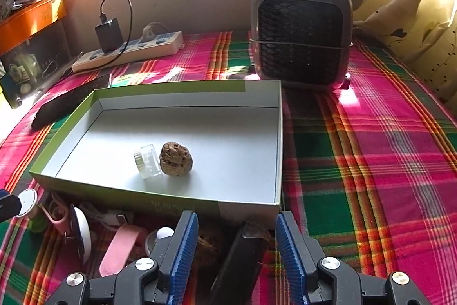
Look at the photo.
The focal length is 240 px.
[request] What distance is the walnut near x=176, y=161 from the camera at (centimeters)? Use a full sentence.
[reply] The walnut near x=176, y=161 has a depth from the camera of 18.9 centimeters.
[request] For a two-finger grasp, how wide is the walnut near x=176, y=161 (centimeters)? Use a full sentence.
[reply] Side to side, the width of the walnut near x=176, y=161 is about 2.7 centimeters.
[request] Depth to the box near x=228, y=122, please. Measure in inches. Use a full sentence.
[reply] The camera sees the box near x=228, y=122 at a depth of 9.9 inches.
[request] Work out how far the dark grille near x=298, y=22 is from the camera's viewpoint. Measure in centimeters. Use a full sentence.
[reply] From where the picture was taken, the dark grille near x=298, y=22 is about 22.4 centimeters away.
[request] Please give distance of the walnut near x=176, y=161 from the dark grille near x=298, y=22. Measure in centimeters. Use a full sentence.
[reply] In the real scene, the walnut near x=176, y=161 and the dark grille near x=298, y=22 are separated by 19.1 centimeters, point to point.
